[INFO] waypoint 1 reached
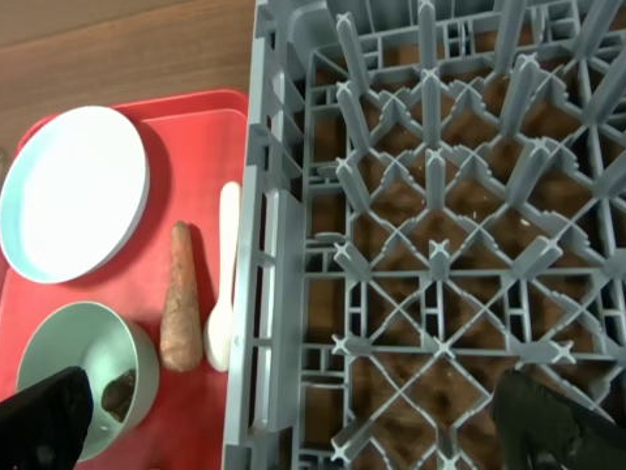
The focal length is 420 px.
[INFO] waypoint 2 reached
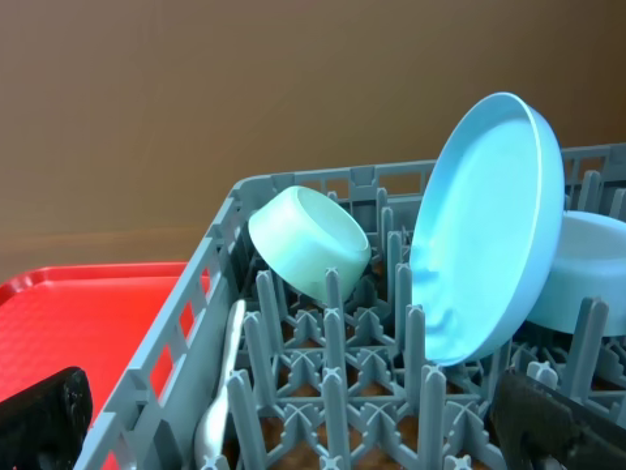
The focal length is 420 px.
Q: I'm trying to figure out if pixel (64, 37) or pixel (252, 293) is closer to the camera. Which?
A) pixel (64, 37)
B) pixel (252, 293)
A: B
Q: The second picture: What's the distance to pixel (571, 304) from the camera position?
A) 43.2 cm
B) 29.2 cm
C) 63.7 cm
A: B
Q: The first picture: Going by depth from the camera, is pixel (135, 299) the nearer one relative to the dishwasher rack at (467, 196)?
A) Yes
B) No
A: B
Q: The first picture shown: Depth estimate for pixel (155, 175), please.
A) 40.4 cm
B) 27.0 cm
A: A
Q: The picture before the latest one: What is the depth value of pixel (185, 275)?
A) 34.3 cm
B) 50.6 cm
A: A
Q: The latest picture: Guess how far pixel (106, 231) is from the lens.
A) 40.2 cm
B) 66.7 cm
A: B
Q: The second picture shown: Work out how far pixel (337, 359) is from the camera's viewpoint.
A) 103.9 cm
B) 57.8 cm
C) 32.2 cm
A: C
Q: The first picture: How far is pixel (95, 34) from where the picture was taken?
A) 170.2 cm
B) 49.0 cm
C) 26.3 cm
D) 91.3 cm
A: B
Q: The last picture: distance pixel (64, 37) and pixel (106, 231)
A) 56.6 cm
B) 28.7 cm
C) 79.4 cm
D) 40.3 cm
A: B
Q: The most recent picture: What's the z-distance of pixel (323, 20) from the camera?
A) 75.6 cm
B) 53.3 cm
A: B
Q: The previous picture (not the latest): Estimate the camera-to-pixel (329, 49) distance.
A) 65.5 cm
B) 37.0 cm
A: B
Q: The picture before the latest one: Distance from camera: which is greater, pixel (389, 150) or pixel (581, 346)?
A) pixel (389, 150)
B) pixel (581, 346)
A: A
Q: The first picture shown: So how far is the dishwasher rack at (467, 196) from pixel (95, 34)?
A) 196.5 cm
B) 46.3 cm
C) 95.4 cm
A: B
